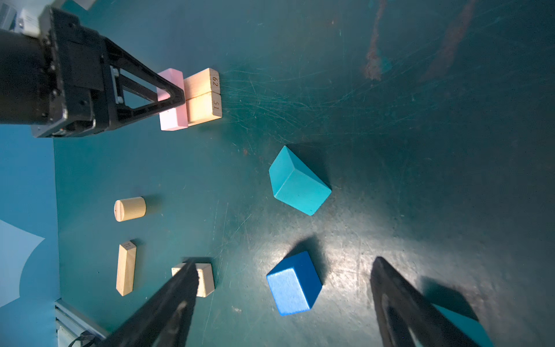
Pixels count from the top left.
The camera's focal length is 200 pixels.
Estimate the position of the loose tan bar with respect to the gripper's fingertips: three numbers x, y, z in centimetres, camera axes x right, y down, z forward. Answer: (-24.4, 11.1, 21.6)
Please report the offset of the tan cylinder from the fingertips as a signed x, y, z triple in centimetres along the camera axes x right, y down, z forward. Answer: (-21.8, 1.7, 19.0)
